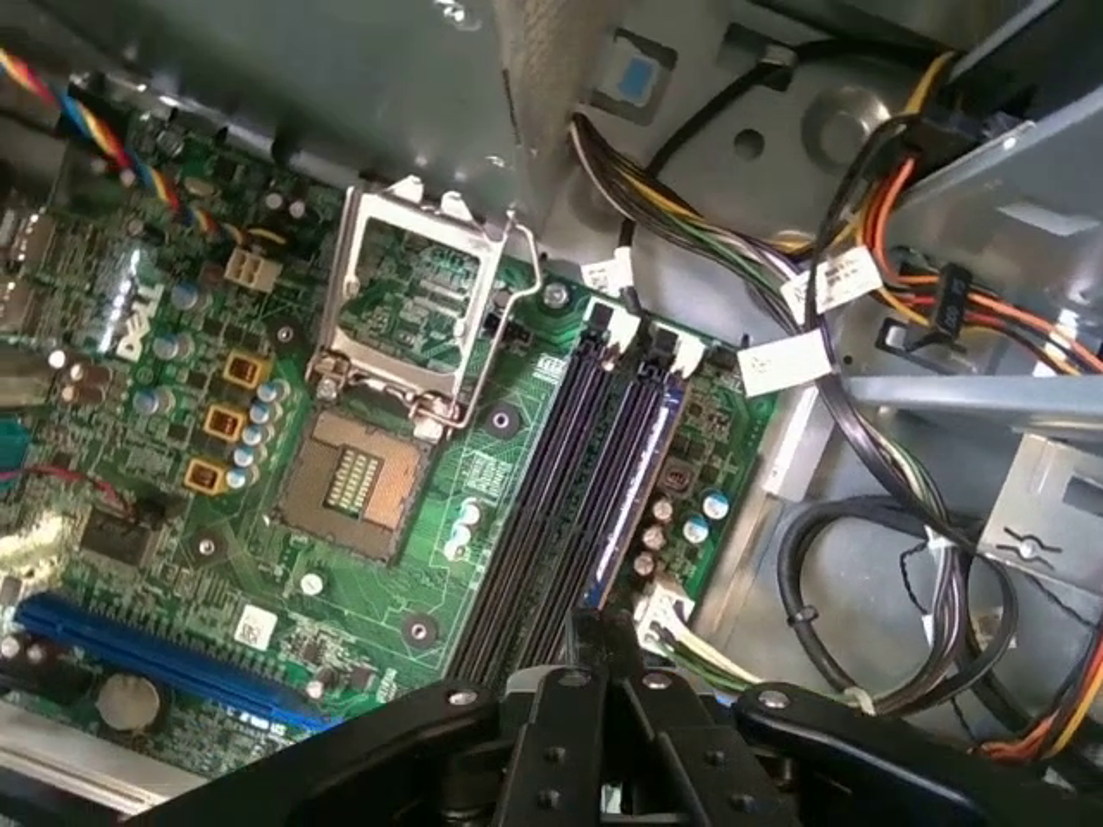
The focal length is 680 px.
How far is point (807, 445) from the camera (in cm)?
22.5
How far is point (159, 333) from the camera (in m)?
0.219
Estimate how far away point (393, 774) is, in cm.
9.2
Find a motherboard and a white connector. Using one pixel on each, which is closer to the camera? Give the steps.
Motherboard: pixel (316, 478), depth ≈ 22.0 cm
White connector: pixel (664, 603), depth ≈ 19.9 cm
Depths: 19.9 < 22.0
Answer: white connector
